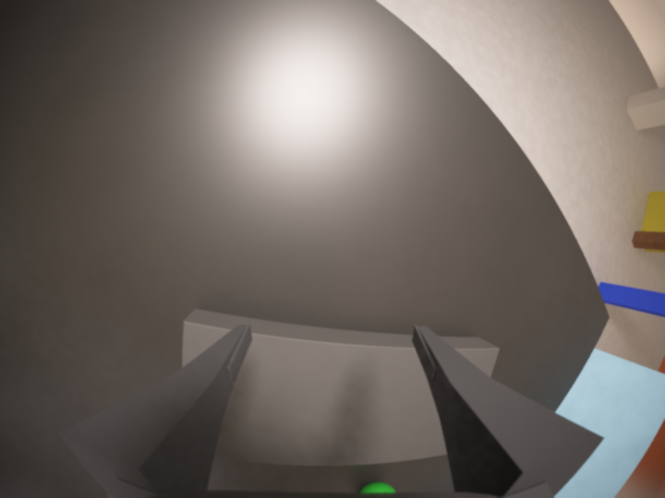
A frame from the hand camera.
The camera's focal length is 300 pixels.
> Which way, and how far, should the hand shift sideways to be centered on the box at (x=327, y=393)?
It comes to 0.4 cm left.
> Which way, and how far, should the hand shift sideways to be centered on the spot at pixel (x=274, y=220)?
It comes to 4.1 cm left.
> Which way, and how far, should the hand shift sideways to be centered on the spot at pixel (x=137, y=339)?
It comes to 15.5 cm left.
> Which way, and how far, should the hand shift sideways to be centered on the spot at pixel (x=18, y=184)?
It comes to 28.7 cm left.
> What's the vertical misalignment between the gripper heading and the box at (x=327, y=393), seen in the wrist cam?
Moving 8.0 cm down aligns it.
